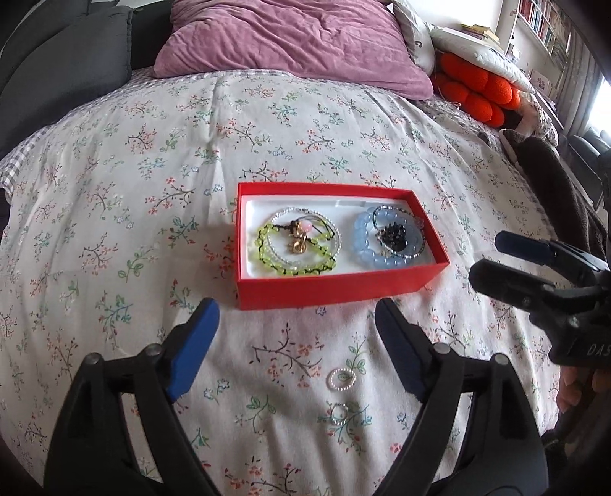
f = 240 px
Between the red box at <328, 284> and the gold pendant at <297, 243>, which is nearer the lens?
A: the gold pendant
B: the red box
B
What depth does the camera see the mauve pillow at <290, 42> at?
A: 266 millimeters
B: 438 millimeters
B
Measure how far the mauve pillow at <290, 42> and the gold pendant at <297, 243> are from each other.
A: 296 millimeters
B: 562 millimeters
B
What's the range from the camera to point <136, 288>?
A: 171 millimeters
B: 98 millimeters
A
How far into the scene is point <254, 435>, counting from the camera?
A: 126 millimeters
B: 255 millimeters
A
